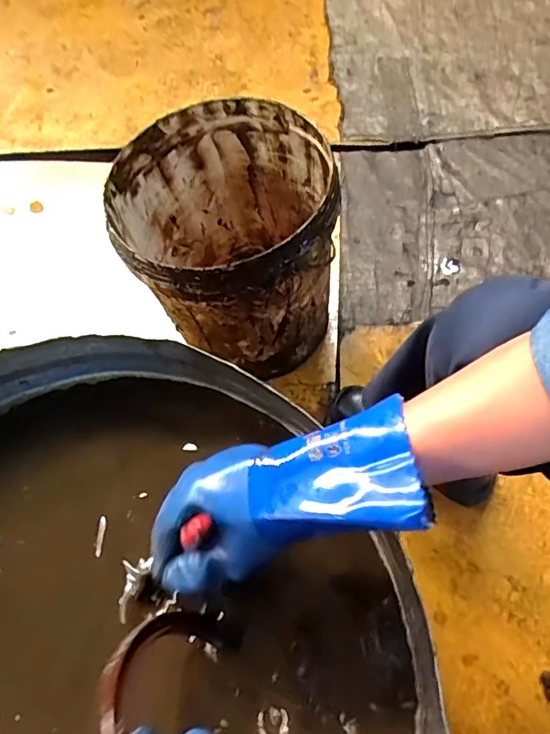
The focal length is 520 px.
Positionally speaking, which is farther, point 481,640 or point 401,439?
point 481,640

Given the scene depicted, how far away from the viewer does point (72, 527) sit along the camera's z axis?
0.494 m

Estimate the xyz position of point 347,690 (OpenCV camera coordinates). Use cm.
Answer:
(5.7, 25.7, 41.7)

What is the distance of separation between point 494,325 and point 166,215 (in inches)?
22.56

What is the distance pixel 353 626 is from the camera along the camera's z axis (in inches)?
17.42

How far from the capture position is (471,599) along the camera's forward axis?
27.73 inches

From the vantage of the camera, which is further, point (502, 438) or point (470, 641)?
point (470, 641)

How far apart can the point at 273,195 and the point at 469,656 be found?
705 mm

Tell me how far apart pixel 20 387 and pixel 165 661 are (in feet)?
1.003

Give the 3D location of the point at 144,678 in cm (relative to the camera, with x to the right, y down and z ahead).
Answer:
(-10.5, 25.1, 42.1)

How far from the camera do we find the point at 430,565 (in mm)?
726

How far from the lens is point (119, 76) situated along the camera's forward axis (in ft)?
3.888

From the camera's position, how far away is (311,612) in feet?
1.476

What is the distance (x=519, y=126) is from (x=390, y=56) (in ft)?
1.011

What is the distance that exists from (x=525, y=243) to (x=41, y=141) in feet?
3.235

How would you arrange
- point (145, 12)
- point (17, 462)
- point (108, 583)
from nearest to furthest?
1. point (108, 583)
2. point (17, 462)
3. point (145, 12)

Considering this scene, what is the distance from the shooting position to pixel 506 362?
1.116 ft

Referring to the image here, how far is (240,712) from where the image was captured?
420 millimetres

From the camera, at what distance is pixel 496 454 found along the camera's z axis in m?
0.331

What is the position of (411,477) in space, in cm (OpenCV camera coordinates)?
(8.4, 6.8, 32.3)

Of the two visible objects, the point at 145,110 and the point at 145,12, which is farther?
the point at 145,12

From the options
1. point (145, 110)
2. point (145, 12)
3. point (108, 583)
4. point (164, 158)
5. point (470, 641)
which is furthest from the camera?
point (145, 12)

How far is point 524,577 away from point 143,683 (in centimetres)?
52.8
